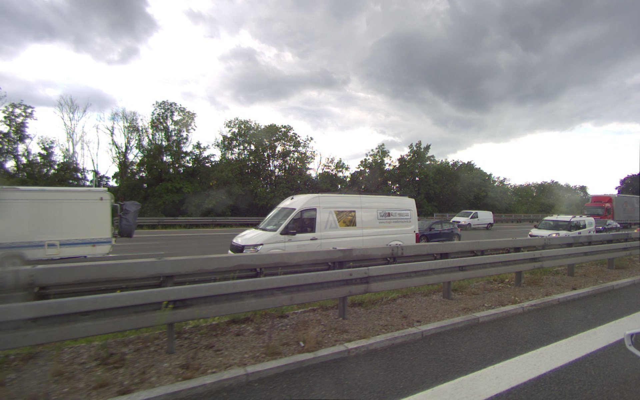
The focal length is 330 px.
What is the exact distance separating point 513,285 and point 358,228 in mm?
5357

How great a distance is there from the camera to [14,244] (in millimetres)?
9641

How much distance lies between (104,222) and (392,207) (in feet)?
31.7

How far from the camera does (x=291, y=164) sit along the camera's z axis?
183 feet

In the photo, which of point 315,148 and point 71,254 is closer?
point 71,254

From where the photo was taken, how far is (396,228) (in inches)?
458

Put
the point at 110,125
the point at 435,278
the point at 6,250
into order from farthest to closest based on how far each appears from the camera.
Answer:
the point at 110,125
the point at 6,250
the point at 435,278

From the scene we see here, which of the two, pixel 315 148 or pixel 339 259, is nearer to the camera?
pixel 339 259

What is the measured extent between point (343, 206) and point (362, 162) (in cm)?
4862

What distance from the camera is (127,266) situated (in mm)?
10789

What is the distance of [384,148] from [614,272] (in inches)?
1993

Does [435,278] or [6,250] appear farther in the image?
[6,250]

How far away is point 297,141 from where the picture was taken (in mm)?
63919

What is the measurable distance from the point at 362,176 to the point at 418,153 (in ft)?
39.4

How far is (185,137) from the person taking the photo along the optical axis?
58154mm

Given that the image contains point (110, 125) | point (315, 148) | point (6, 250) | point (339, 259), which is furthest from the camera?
point (315, 148)

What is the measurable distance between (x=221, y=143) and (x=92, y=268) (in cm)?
4665

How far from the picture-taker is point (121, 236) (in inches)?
432

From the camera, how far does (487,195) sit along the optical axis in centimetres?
5202

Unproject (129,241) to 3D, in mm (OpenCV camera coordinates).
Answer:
(-6460, 1256, 10991)

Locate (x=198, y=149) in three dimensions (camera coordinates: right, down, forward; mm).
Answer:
(-21715, -8982, 57686)

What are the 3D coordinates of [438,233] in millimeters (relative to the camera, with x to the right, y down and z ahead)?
(6704, 1728, 18881)

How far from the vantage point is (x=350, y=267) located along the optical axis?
388cm
